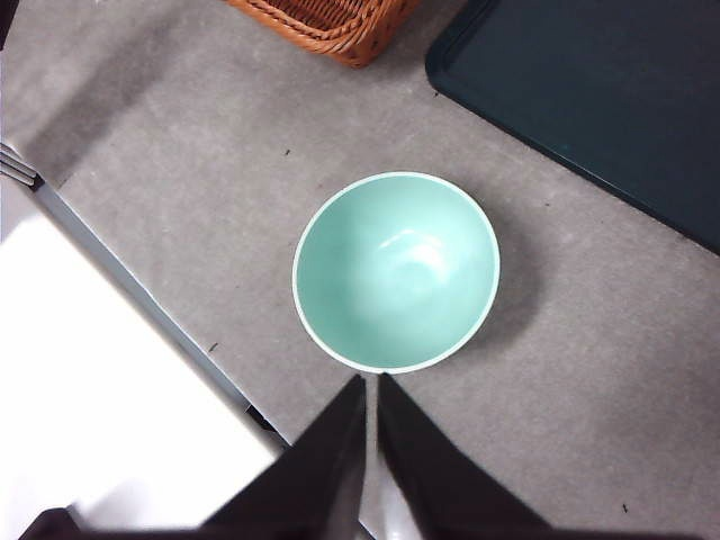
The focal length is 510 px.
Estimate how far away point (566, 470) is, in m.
0.283
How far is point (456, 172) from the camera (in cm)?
35.6
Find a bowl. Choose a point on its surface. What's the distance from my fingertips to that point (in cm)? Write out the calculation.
Where the fingertips would meet: pixel (372, 390), depth ≈ 12.3 cm
Bowl: pixel (395, 272), depth ≈ 34.4 cm
Ahead = object depth − fingertip depth = 34.4 − 12.3 = 22.1 cm
Right of the fingertips ≈ 1.7 cm
Down from the fingertips ≈ -2.7 cm
Distance = √(ahead² + right² + down²) = √(22.1² + 1.7² + (-2.7)²) = 22.3 cm
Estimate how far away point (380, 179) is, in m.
0.318
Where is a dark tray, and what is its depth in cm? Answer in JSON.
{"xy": [608, 102], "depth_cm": 33.8}
